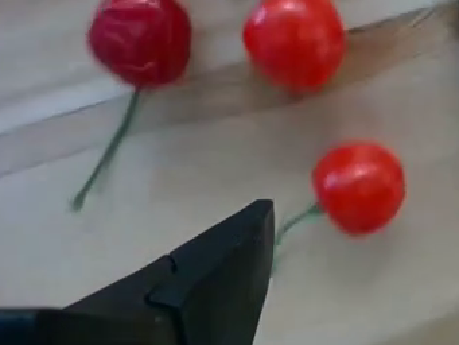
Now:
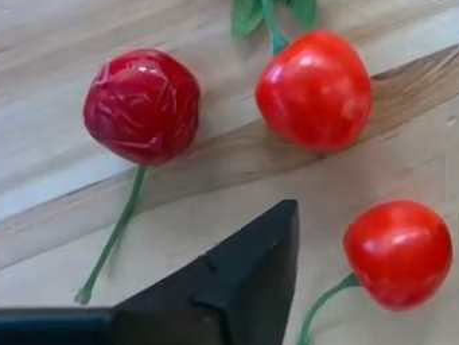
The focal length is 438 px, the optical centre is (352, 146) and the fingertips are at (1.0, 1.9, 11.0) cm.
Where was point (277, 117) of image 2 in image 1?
[261, 58]
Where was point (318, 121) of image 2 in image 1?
[296, 65]
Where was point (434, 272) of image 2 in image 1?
[390, 204]
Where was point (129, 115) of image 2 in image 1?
[129, 40]
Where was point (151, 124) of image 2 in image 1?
[147, 51]
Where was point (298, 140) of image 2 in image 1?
[277, 80]
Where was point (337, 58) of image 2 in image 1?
[316, 9]
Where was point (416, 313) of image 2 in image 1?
[373, 238]
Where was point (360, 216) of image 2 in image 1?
[328, 153]
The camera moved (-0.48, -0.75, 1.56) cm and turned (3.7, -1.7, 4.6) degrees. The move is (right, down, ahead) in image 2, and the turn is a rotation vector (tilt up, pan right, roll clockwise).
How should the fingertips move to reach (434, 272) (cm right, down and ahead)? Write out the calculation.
Match in image 1: (390, 204)
Lens distortion: small
With the camera's turn undone = (390, 204) rotated by (-3.7, 1.7, -4.6) degrees = (409, 229)
Parallax in y = 229 - 272 = -43 px
Pixels from centre = 229 - 146 = 83 px
Depth = (focal length * move down - pixels from centre * move ahead) / parallax = (438 * (-0.75) - 83 * 1.56) / (-43) = (-328.5 - 129.48) / (-43) = -457.98 / (-43) = 10.7 cm
Right of the camera = (x - centre x) * depth / focal length = (434 - 352) * 10.7 / 438 = 2.0 cm
Down from the camera = (y - centre y) * depth / focal length = (272 - 146) * 10.7 / 438 = 3.1 cm
From the fingertips = (right, down, depth) - fingertips = (2.0, 3.1, 10.7) - (1.0, 1.9, 11.0) = (1.0, 1.2, -0.3) cm
Would closing now pinch that exact spot? yes
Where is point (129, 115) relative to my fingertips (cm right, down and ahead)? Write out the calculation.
Match in image 1: (129, 40)
Lens distortion: small
With the camera's turn undone = (129, 40) rotated by (-3.7, 1.7, -4.6) degrees = (141, 88)
Parallax in y = 88 - 115 = -27 px
Pixels from centre = 88 - 146 = -58 px
Depth = (focal length * move down - pixels from centre * move ahead) / parallax = (438 * (-0.75) - (-58) * 1.56) / (-27) = (-328.5 - (-90.48)) / (-27) = -238.02 / (-27) = 8.8 cm
Right of the camera = (x - centre x) * depth / focal length = (129 - 352) * 8.8 / 438 = -4.5 cm
Down from the camera = (y - centre y) * depth / focal length = (115 - 146) * 8.8 / 438 = -0.6 cm
From the fingertips = (right, down, depth) - fingertips = (-4.5, -0.6, 8.8) - (1.0, 1.9, 11.0) = (-5.5, -2.5, -2.2) cm
Would closing now pinch that exact spot? no
